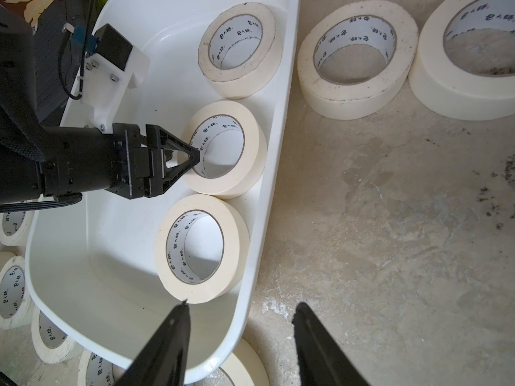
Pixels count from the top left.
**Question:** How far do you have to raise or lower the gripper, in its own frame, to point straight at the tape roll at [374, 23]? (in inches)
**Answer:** 5.4 in up

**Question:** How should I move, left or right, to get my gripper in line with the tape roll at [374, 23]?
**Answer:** right

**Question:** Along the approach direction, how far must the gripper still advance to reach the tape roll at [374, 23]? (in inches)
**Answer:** approx. 9.2 in

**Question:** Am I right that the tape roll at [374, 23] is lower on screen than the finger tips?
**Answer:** no

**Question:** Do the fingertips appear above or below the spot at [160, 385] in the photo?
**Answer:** above

